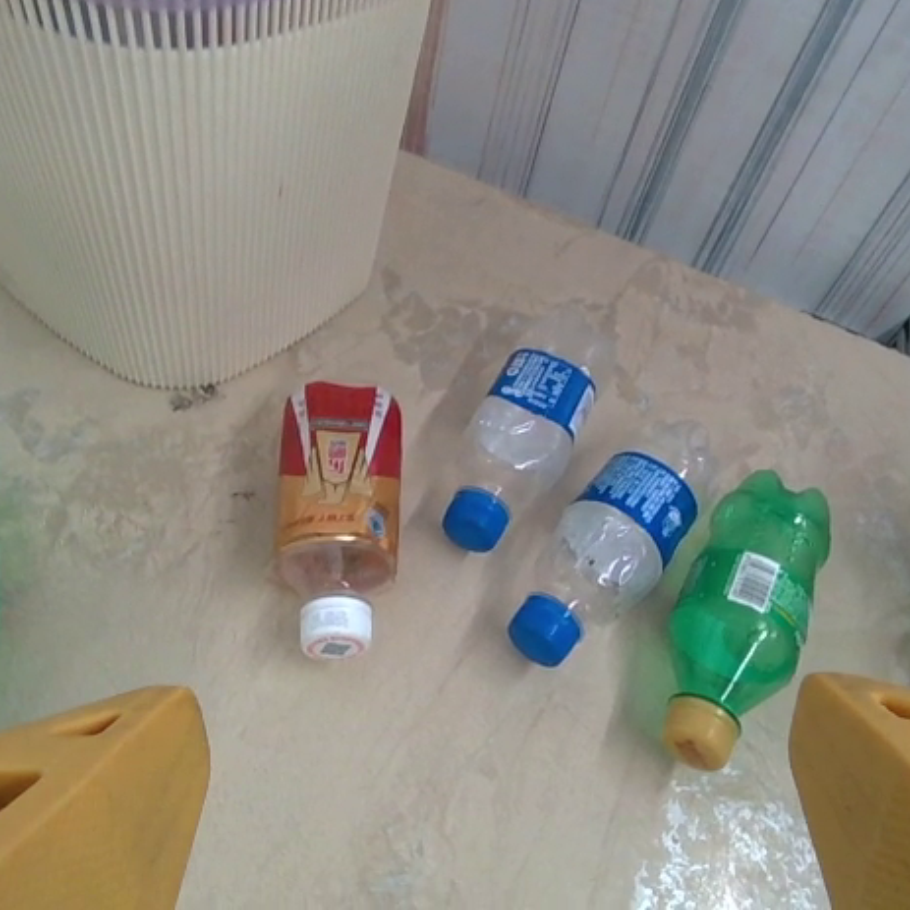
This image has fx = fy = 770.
(1) Find the depth of the red-labelled bottle located at column 337, row 488. Use cm. Just the number.
Solution: 34
(2) I need the length of the red-labelled bottle located at column 337, row 488. Use cm. Just the number.
Solution: 13
(3) Looking at the picture, what's the actual width of the red-labelled bottle located at column 337, row 488 in cm? Just the number.
Solution: 5
(4) Tell me the distance between the camera and the green bottle located at column 745, row 596. Use cm. Just the number.
Solution: 35
(5) Compute the depth of the table located at column 455, row 773 in camera coordinates. Use cm. Just the number.
Solution: 33
